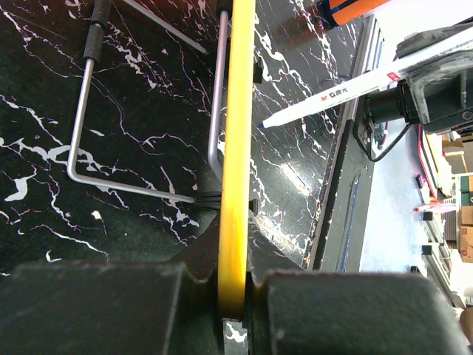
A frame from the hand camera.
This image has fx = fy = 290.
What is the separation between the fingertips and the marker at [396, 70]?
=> 0.118 m
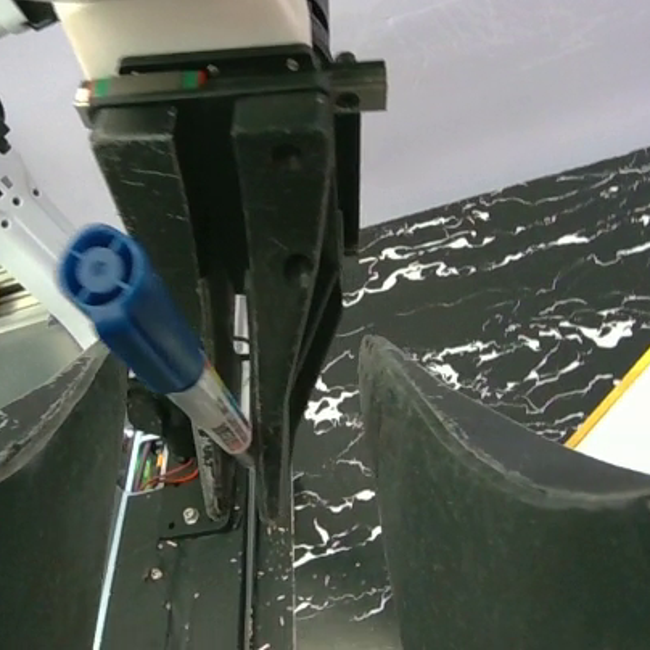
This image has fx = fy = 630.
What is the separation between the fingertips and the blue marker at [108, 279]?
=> 0.067 m
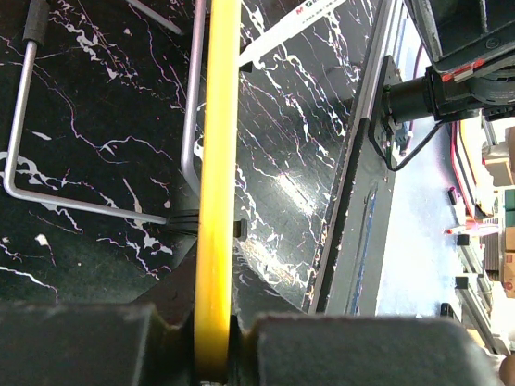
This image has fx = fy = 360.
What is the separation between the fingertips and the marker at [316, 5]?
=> 0.125 m
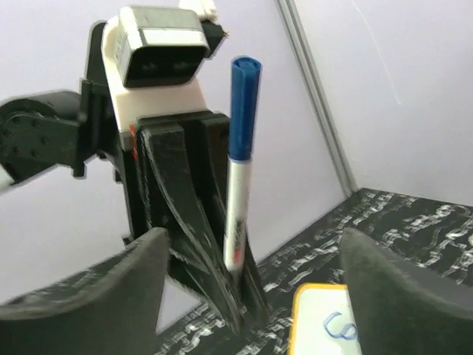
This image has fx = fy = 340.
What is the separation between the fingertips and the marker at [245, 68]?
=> 0.071 m
